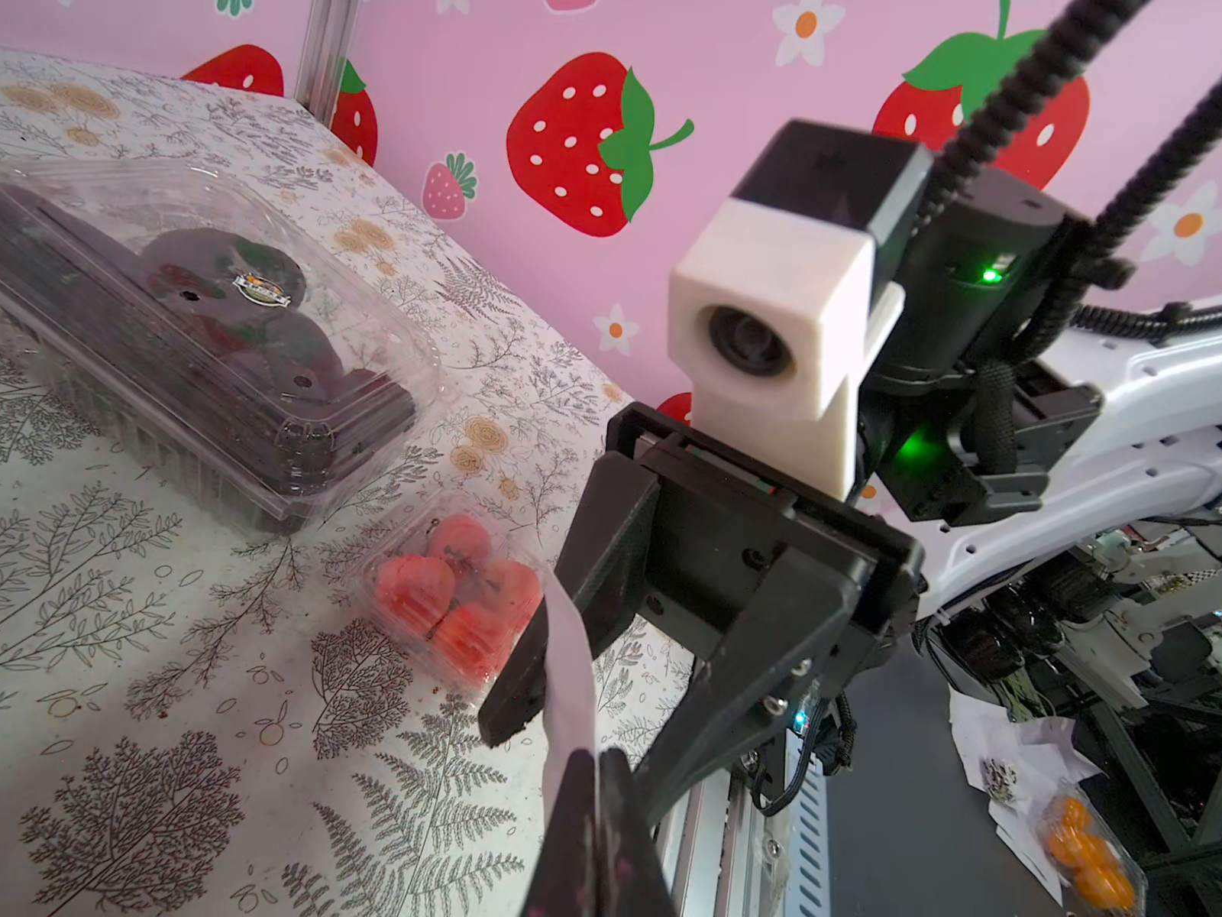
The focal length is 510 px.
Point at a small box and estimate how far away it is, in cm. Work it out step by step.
Location: (450, 587)
Edges: (405, 646), (501, 529)
Apparent span = sqrt((501 - 405)^2 + (646 - 529)^2) = 151 px
Physical span: about 8.2 cm
Distance = focal length * physical span / apparent span = 510 * 8.2 / 151 = 27.7 cm
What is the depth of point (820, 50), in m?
0.478
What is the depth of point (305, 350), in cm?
26.6
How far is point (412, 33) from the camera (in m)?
0.608
